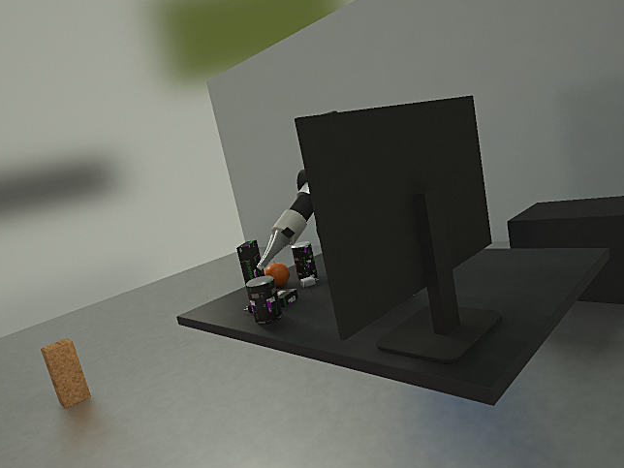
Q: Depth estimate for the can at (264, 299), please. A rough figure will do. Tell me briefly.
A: Approximately 107 cm.
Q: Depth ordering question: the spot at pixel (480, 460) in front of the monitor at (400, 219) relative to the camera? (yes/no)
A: no
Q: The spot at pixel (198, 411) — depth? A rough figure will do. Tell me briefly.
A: Around 208 cm.
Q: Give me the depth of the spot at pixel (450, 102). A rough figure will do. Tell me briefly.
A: That's 89 cm.
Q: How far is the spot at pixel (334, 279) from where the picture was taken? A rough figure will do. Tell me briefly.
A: The depth is 64 cm.
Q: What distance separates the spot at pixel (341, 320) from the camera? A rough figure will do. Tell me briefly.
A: That's 64 cm.
